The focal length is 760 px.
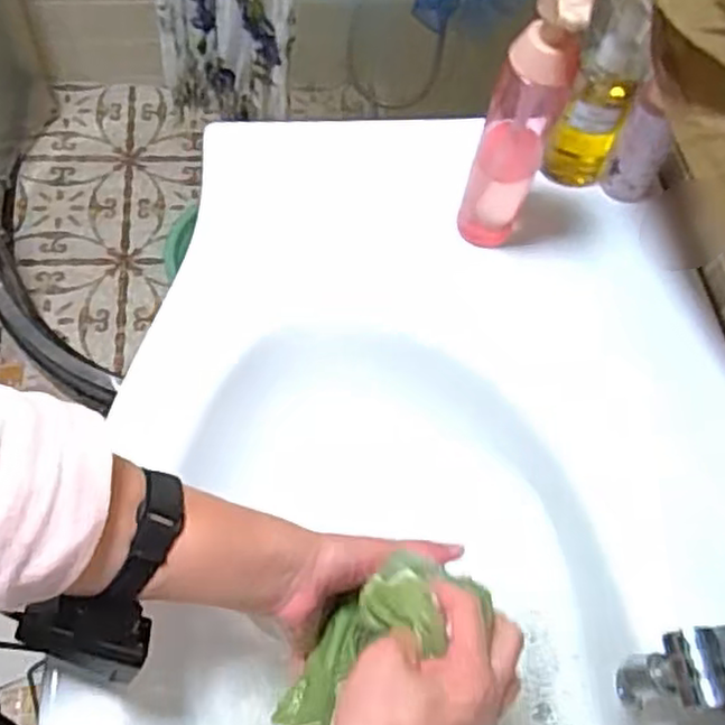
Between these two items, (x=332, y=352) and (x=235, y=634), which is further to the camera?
(x=332, y=352)

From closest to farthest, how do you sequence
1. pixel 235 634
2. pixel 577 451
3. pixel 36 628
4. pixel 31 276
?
1. pixel 36 628
2. pixel 235 634
3. pixel 577 451
4. pixel 31 276

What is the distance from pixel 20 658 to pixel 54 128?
1689 mm

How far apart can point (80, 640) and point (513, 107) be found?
44.1 cm

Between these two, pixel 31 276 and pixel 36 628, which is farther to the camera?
pixel 31 276

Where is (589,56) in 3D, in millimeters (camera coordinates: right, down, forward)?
(186, -251, 635)

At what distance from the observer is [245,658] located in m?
0.555

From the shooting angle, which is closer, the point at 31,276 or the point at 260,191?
the point at 260,191

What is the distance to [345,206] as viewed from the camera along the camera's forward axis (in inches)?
27.44

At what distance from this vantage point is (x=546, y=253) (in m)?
0.690

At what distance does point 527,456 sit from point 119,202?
56.64 inches

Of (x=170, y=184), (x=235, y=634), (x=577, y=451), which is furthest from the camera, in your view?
(x=170, y=184)

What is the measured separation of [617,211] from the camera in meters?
0.715

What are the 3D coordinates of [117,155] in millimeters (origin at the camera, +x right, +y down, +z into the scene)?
(-624, -528, 1909)

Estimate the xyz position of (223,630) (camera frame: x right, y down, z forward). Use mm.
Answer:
(-101, 195, 554)

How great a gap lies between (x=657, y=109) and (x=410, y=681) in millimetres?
482

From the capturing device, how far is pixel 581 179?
2.389 ft

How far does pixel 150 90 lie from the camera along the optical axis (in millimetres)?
1999

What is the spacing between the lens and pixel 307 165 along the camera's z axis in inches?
27.49

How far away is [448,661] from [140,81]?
6.530ft

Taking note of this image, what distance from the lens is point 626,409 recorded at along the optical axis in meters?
0.647

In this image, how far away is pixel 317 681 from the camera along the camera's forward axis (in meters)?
0.508

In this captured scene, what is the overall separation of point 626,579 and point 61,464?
1.471 feet
